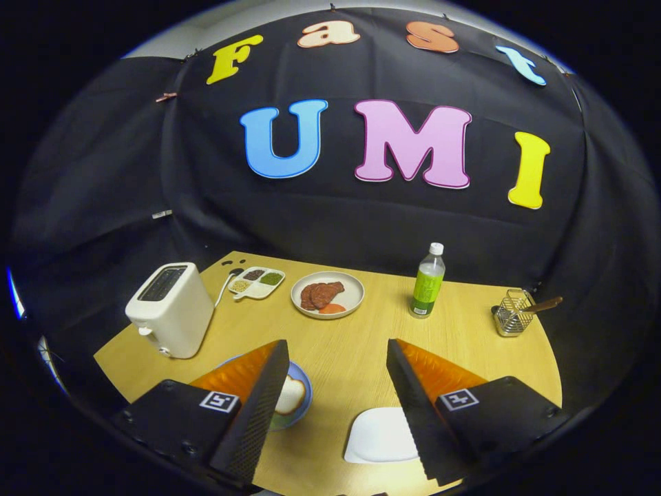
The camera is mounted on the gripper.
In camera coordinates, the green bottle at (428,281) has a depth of 46.3 cm.
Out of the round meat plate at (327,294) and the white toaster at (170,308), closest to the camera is the white toaster.
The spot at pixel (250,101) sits 61.3 cm from the camera.
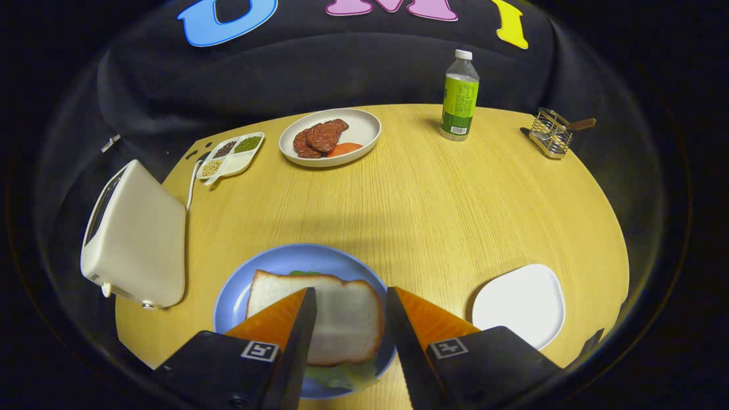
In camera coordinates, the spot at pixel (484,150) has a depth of 36.5 cm.
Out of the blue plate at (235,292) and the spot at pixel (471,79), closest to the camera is the blue plate at (235,292).
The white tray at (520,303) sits 17.4 cm from the camera.
